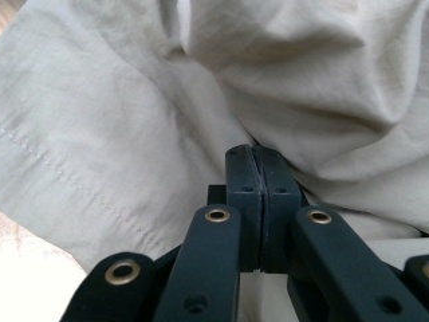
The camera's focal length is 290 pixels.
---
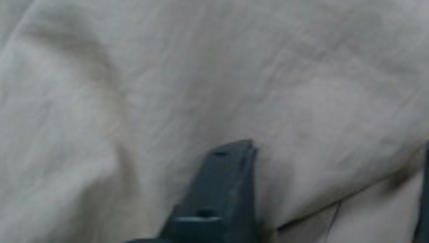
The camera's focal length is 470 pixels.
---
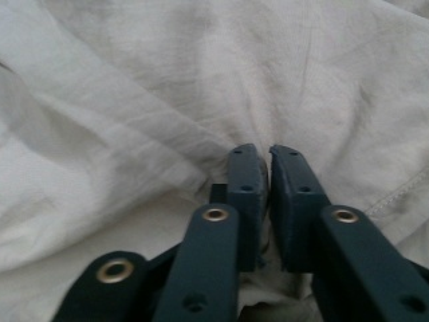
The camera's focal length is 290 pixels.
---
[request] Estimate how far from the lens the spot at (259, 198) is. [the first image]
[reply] 8.1cm.
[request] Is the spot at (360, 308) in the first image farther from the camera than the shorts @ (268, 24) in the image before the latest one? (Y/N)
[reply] N.
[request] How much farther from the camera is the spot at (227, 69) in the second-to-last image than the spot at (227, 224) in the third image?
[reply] 3.9cm.
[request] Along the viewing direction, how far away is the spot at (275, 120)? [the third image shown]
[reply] 12.4cm.
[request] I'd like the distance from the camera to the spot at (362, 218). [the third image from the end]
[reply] 11.6cm.
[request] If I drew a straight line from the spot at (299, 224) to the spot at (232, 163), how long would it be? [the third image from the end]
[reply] 3.4cm.
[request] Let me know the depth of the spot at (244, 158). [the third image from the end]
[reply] 10.0cm.
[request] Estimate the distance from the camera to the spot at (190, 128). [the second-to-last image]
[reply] 10.4cm.
